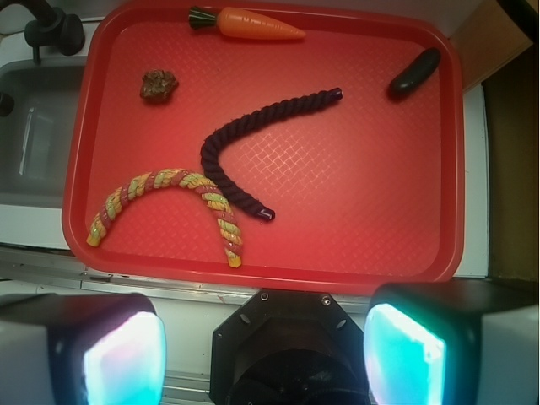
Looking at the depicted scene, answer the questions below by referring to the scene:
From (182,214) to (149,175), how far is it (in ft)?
0.17

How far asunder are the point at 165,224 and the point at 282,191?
0.12m

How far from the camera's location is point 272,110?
0.29 m

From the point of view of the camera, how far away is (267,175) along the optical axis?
0.29 metres

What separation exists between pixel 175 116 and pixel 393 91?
0.23 m

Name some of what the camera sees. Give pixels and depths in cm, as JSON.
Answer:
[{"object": "red tray", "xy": [363, 228], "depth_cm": 28.1}]

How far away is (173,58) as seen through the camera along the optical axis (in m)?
0.31

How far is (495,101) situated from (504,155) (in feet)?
0.20

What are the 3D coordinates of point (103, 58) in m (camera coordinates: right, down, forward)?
(-0.176, -0.170, 0.305)

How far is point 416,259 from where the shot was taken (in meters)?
0.28

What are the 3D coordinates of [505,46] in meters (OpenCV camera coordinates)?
(0.232, -0.149, 0.226)

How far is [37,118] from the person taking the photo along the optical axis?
317 millimetres

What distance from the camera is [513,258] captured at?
0.839ft

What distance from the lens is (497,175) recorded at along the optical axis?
0.912ft

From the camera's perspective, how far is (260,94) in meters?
0.30
